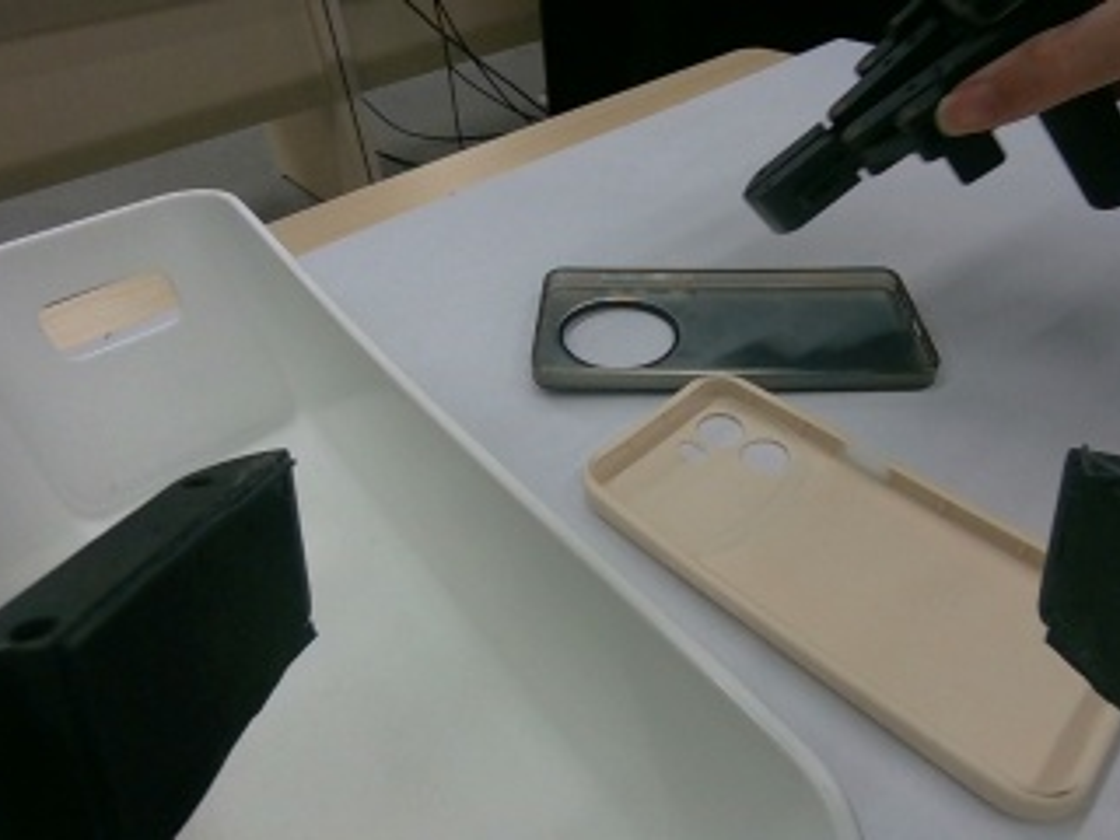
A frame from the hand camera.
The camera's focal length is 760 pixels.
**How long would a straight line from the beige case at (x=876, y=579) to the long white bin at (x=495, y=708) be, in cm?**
12.3

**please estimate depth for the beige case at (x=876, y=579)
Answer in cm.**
23.8

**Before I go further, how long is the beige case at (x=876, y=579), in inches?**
6.7

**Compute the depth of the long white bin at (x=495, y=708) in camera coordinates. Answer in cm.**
21.0

